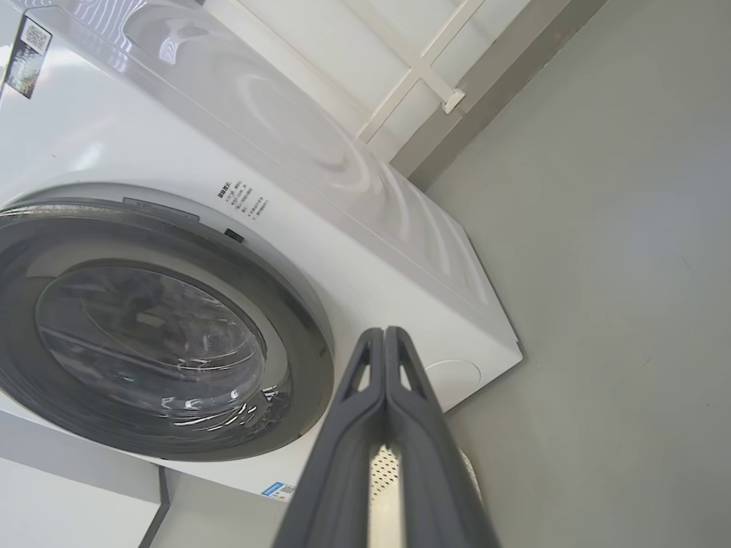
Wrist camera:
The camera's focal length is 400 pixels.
Which sits closer to the camera, point (245, 338) or point (633, 461), in this frame? Reply in plain English.
Answer: Looks like point (633, 461).
How far off is point (655, 159) from whoever took this picture? Round it. Reply in plain English.
Answer: I'd say 56 cm.
For this image, determine the depth of point (684, 25). Round it. Reply in plain English.
Answer: Its depth is about 64 cm.
What depth does the camera see point (329, 73) at? Round it. Reply in plain English.
Answer: 101 cm.
Find the depth of point (416, 263). Round it. Reply in plain English.
Answer: Roughly 50 cm.
How far from the camera would you say point (250, 487) is? Round it. Reply in plain English.
Answer: Around 72 cm.
